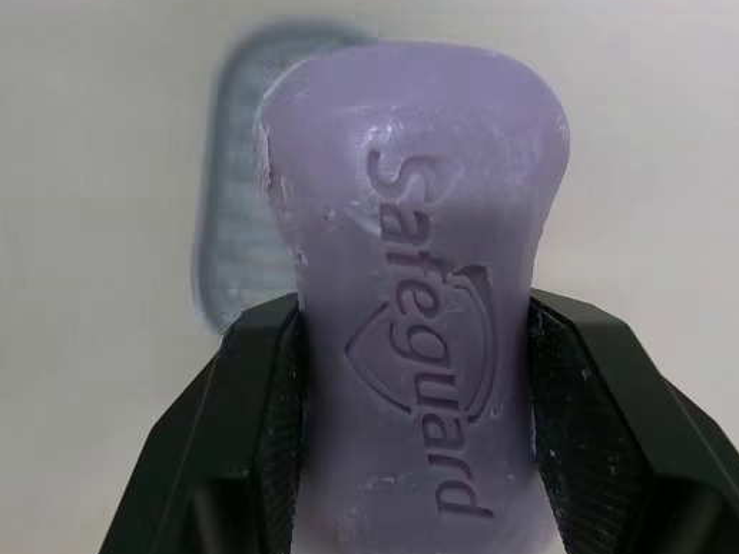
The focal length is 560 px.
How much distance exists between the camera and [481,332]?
0.265ft

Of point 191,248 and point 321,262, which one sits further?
point 191,248

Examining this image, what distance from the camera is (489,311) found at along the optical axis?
8.1 cm

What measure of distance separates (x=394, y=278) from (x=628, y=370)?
0.104 feet

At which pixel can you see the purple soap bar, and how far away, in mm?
[413, 281], 79 mm

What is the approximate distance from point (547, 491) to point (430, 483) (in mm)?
17

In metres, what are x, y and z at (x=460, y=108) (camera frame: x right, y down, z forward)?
(0.013, -0.024, 0.079)

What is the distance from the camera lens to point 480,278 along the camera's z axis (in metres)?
0.080

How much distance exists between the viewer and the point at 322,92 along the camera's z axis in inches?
3.19

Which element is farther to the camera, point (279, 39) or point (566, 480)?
point (279, 39)

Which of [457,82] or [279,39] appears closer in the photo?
[457,82]

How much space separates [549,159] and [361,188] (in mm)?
30

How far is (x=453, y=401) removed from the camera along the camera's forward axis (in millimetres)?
81

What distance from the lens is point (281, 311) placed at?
83 millimetres

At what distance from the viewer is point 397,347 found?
8.0 cm

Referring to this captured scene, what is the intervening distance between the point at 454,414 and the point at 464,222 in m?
0.028

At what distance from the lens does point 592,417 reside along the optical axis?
0.219 feet

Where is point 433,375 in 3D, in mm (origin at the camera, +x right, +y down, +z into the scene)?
(9, 14, 80)
